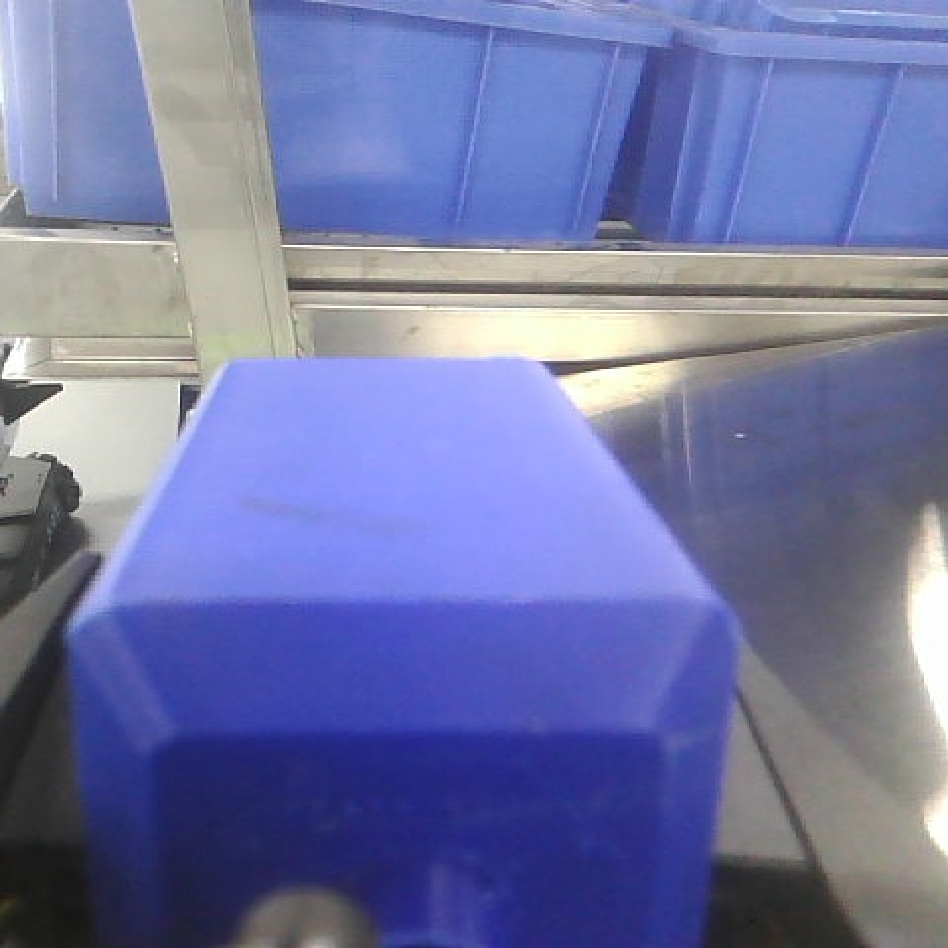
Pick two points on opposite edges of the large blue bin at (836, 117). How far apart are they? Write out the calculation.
Physical span: about 14.5 cm
Endpoints: (828, 244), (841, 39)
Apparent span = sqrt((841 - 828)^2 + (244 - 39)^2) = 205 px
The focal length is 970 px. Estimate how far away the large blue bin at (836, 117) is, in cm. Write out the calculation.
Distance = focal length * physical span / apparent span = 970 * 14.5 / 205 = 68.6 cm
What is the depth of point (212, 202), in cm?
56.9
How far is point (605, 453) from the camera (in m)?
0.095
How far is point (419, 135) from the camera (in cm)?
69.2
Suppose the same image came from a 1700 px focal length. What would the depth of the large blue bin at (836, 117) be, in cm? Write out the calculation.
Distance = focal length * physical span / apparent span = 1700 * 14.5 / 205 = 120.2 cm
